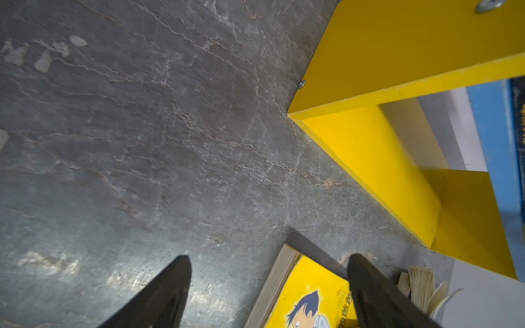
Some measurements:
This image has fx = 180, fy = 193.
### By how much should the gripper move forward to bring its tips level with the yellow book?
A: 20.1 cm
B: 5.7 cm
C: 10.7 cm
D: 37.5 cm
B

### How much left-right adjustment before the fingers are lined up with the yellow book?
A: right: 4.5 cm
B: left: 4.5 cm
A

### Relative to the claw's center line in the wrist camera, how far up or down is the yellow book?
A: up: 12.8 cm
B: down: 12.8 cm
B

